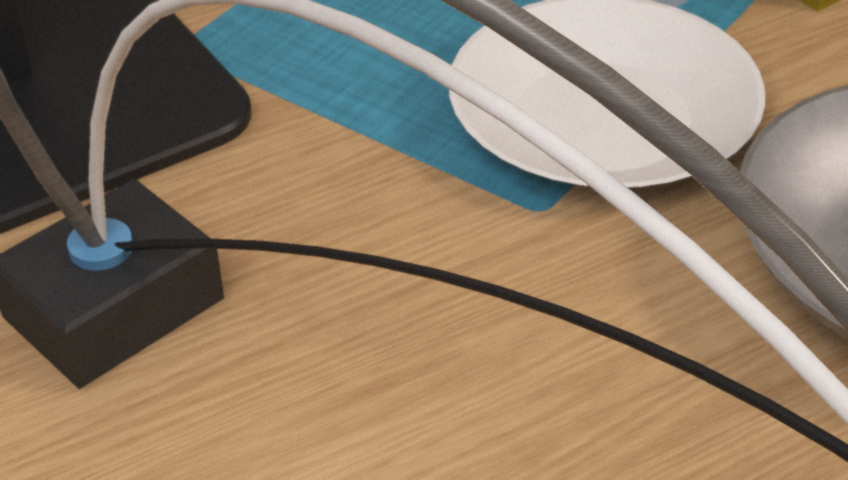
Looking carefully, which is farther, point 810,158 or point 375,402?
point 810,158

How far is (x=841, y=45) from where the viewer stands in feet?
2.59

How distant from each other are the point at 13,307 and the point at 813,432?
35.4cm

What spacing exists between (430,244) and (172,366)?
12.7 cm

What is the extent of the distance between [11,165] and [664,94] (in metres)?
0.31

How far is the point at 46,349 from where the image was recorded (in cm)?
62.9

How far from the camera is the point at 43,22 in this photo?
0.80m

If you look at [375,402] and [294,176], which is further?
[294,176]

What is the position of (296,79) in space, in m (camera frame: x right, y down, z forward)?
(-0.063, -0.080, 0.774)

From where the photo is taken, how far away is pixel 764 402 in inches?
16.49

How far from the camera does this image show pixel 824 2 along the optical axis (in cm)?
80.9

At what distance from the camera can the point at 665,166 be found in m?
0.71

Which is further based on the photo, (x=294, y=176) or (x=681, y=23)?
(x=681, y=23)

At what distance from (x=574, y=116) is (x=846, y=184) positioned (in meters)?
0.13

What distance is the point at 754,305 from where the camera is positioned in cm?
34.2

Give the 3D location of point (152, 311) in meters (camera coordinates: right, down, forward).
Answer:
(-0.110, 0.029, 0.631)

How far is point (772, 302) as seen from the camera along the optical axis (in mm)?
656
